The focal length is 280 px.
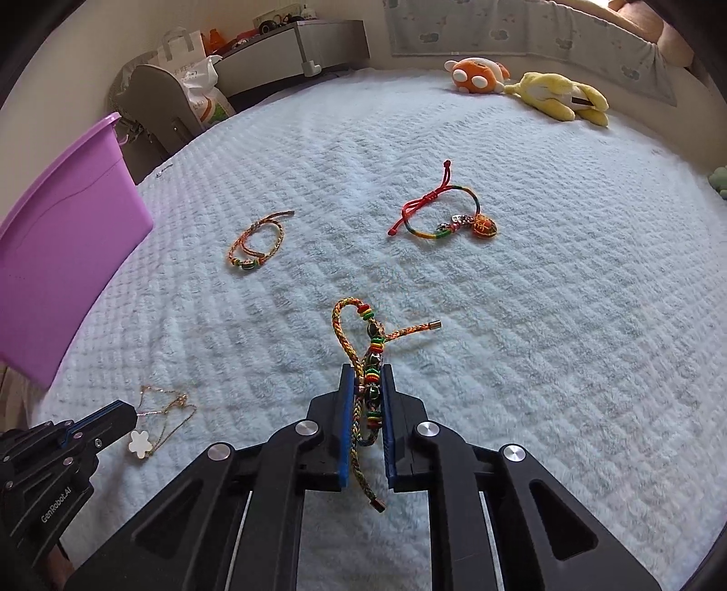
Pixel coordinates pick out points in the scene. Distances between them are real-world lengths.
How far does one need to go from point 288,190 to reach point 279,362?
19.7 cm

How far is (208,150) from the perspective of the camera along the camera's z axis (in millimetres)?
457

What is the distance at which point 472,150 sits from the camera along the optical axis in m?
0.270

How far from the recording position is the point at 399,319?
15.4 centimetres

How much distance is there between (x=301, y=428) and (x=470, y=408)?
0.083 metres

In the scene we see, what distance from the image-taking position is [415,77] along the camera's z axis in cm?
64.9

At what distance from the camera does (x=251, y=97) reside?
791 mm

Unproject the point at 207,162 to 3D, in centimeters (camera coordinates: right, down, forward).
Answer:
(-28.8, -27.2, 40.2)

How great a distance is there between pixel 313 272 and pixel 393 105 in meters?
0.441

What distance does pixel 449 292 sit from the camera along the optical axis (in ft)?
0.527

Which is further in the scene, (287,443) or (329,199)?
(329,199)

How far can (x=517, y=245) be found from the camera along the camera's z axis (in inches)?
6.92

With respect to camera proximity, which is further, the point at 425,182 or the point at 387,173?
the point at 387,173

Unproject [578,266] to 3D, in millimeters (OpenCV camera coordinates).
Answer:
(155, -32, 158)

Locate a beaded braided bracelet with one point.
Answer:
(370, 355)

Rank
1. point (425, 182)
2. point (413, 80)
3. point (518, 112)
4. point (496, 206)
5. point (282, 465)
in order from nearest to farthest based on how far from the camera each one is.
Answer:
point (282, 465)
point (496, 206)
point (425, 182)
point (518, 112)
point (413, 80)

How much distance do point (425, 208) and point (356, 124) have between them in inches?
10.80

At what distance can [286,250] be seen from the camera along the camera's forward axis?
20.5 centimetres
